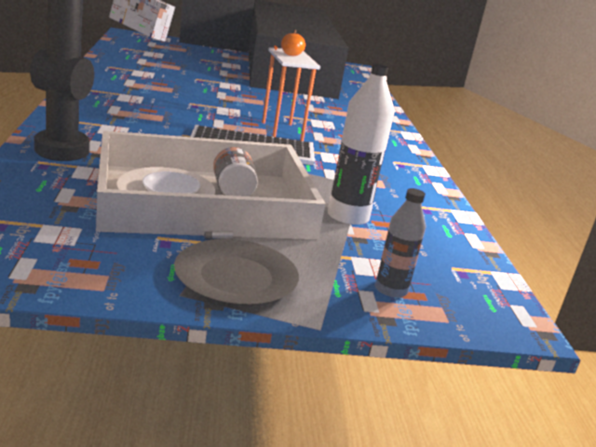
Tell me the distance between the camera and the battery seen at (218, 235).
1.2 metres

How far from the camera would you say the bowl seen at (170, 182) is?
1.4 metres

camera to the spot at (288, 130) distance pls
1.8 metres

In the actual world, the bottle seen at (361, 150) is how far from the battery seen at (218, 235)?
0.3 metres

